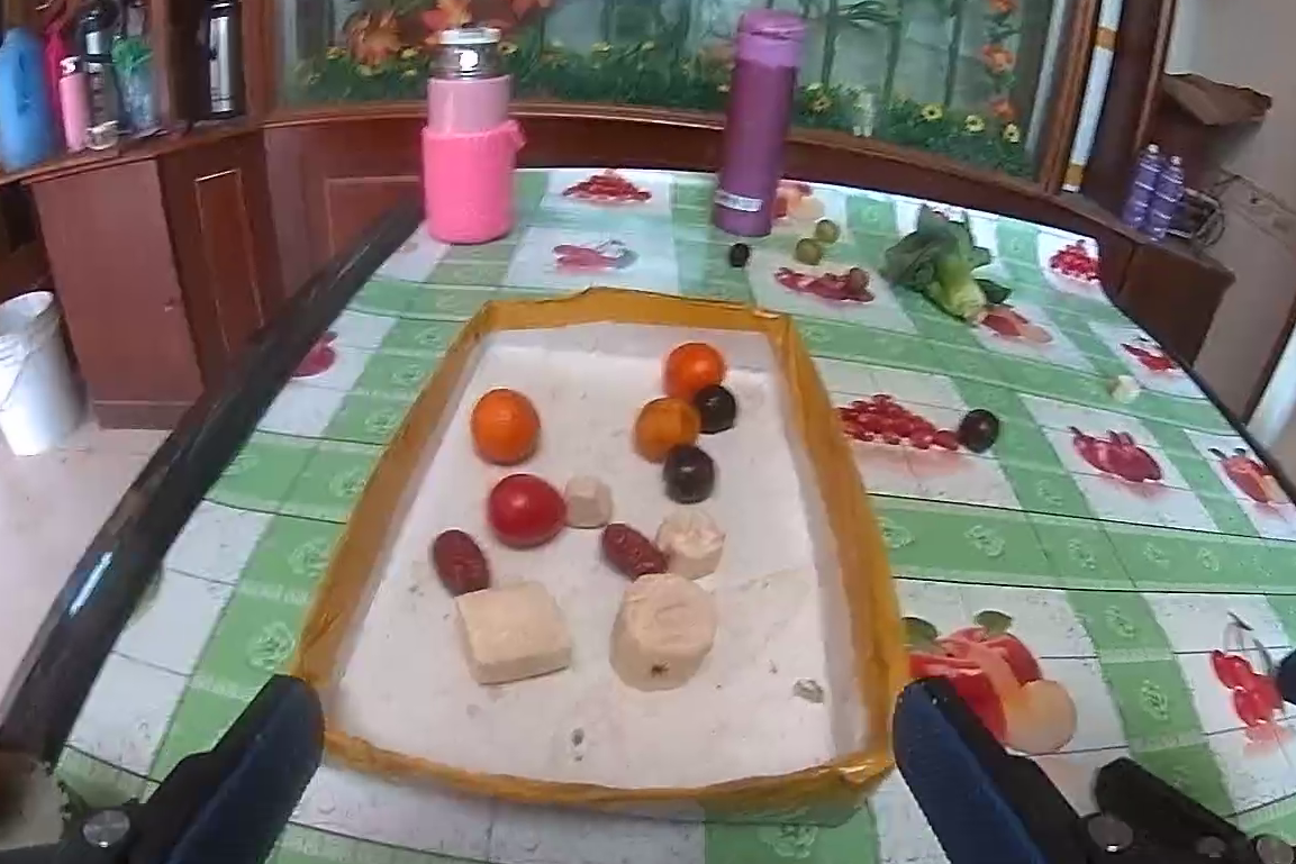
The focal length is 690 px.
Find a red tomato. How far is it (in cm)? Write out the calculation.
Location: (526, 510)
Opposite edges: (486, 511), (567, 511)
Size in pixels = 567 - 486 = 81 px
Real size: about 3.3 cm
Depth = focal length * real size / size in pixels = 690 * 3.3 / 81 = 28.1 cm
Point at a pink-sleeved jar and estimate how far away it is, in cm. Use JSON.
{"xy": [468, 169], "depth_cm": 51.4}
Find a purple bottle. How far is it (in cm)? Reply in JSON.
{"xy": [763, 119], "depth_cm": 55.6}
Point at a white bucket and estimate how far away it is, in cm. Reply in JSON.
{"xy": [21, 371], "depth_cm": 126.5}
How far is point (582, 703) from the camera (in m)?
0.231
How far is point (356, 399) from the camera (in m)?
0.370
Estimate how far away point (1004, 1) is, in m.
1.079
